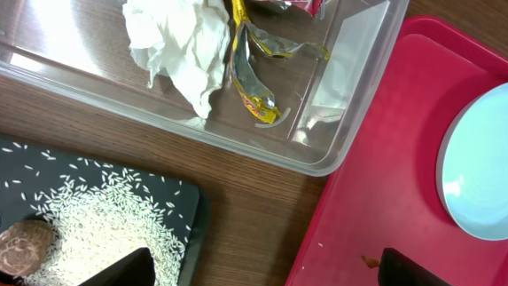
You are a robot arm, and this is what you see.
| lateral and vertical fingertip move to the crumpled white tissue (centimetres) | 7.0 left / 5.5 up |
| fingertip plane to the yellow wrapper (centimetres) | 18.0 |
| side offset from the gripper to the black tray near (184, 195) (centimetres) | 7.8 left |
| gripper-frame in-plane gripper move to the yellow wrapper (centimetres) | 1.6 left / 2.2 up |
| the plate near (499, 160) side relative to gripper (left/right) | right |
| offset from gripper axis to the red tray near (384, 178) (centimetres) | 12.8 right / 8.4 down |
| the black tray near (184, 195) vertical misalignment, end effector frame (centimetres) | 7.5 down |
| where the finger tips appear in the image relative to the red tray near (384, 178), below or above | below |
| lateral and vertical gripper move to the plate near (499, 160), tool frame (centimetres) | 27.6 right / 7.7 down |
